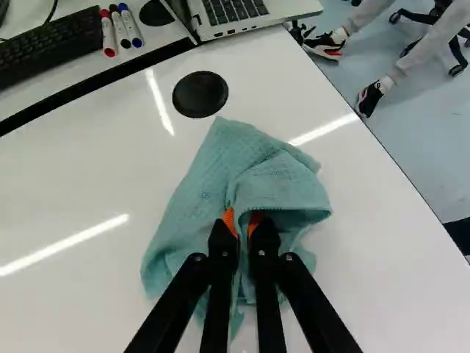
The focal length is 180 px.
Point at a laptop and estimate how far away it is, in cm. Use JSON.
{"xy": [236, 13], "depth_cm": 30.1}
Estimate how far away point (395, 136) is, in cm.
110.1
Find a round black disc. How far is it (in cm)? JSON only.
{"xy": [199, 94], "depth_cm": 27.7}
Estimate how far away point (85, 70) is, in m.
0.299
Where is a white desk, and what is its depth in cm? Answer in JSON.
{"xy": [70, 198], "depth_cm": 23.7}
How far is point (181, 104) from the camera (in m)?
0.274
